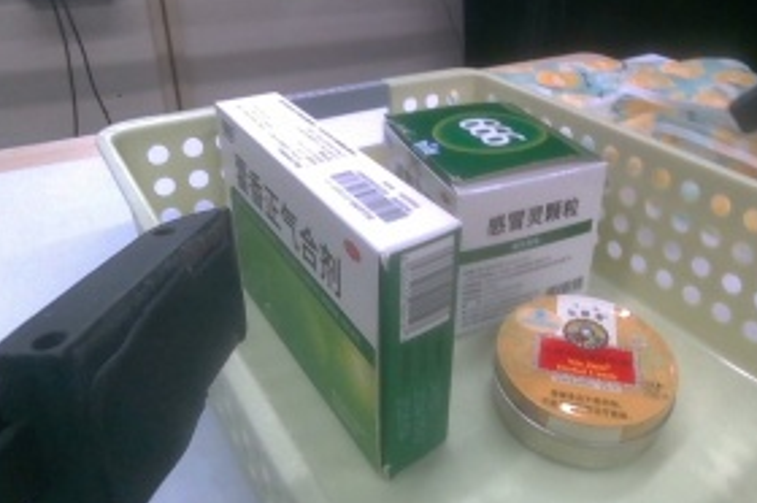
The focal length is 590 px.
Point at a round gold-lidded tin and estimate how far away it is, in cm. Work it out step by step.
Position in the image: (585, 385)
Edge pixels: (497, 374), (677, 388)
Size in pixels = sqrt((677 - 497)^2 + (388 - 374)^2) = 181 px
Real size: about 6.6 cm
Depth = focal length * real size / size in pixels = 590 * 6.6 / 181 = 21.5 cm
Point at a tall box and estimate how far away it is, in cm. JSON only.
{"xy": [347, 239], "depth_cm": 17.6}
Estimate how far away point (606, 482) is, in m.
0.205
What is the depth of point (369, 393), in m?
0.192
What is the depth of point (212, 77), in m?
1.551
